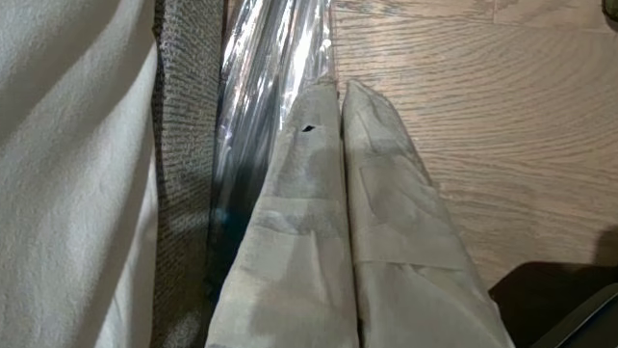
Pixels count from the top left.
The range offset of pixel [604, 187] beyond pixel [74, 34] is 453 millimeters.
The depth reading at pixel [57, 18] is 173 millimeters.
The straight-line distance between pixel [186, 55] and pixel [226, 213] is 241 millimeters.
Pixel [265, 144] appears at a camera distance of 590 millimeters.
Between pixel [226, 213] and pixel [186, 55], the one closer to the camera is pixel [186, 55].
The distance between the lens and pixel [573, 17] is 627 millimeters.
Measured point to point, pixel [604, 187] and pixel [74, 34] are 586 millimeters apart.
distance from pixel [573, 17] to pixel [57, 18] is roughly 574 millimeters
